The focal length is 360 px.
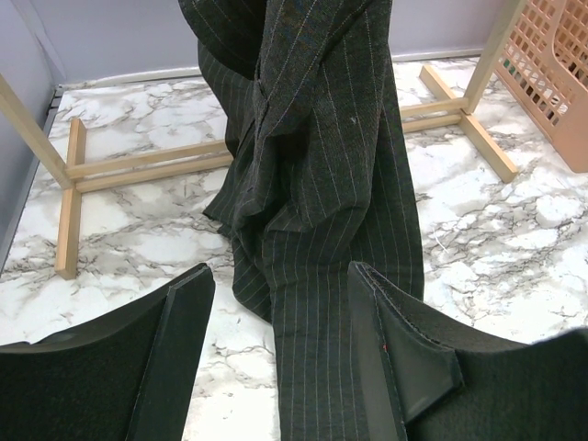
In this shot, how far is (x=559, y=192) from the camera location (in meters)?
0.504

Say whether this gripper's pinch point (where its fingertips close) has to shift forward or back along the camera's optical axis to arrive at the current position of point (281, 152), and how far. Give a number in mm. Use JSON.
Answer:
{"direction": "forward", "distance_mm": 76}

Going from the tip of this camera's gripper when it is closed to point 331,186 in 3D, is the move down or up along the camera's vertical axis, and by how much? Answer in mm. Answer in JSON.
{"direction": "up", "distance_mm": 42}

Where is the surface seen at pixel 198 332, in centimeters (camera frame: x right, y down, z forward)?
(-3.4, 3.7, 12.5)

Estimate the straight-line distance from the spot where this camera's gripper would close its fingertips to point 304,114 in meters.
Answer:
0.081

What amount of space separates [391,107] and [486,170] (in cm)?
36.9

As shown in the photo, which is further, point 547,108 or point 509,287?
point 547,108

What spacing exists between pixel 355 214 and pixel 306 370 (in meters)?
0.177

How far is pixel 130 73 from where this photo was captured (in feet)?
2.181

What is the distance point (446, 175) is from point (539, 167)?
5.71 inches

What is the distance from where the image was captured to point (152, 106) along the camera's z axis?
1.977 ft

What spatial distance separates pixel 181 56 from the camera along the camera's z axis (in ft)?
2.159

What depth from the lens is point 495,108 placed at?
61.0 centimetres

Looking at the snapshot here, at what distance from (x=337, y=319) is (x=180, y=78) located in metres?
0.526

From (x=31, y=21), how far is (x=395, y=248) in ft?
2.209

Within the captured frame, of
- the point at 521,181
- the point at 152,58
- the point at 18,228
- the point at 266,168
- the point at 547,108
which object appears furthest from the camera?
the point at 152,58

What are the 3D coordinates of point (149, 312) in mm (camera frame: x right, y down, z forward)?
(-37, 22, 90)

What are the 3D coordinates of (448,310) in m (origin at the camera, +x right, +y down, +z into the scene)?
(0.170, 0.096, 0.402)

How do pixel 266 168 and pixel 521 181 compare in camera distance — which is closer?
pixel 266 168

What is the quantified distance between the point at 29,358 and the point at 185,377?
0.070 m

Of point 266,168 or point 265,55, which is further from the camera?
point 266,168

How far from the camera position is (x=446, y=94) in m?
0.596

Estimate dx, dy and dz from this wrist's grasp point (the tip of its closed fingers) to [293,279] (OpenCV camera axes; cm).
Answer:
(0.3, 3.5, 20.8)

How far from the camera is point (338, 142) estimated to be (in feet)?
0.642

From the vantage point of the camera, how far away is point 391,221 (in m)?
0.299

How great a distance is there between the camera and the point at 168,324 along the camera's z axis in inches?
3.76

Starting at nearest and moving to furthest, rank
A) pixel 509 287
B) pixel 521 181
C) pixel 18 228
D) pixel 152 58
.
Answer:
pixel 509 287
pixel 18 228
pixel 521 181
pixel 152 58
